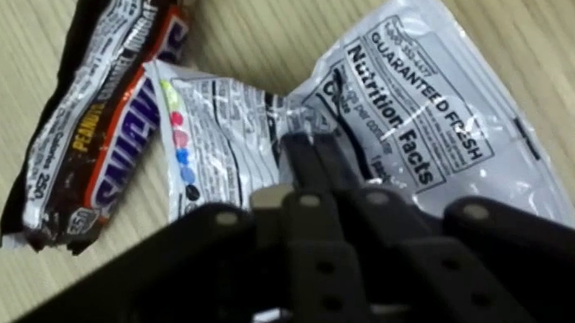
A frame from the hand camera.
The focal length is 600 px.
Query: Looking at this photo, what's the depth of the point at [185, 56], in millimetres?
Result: 213 millimetres
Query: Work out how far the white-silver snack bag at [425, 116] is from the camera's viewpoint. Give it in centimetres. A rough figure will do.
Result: 17 centimetres
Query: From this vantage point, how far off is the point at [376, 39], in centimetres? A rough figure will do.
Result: 18 centimetres
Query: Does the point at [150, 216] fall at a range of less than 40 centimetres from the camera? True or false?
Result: True
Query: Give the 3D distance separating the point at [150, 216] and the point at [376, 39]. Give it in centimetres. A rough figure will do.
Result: 11 centimetres
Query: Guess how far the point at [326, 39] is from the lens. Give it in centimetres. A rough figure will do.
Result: 21 centimetres
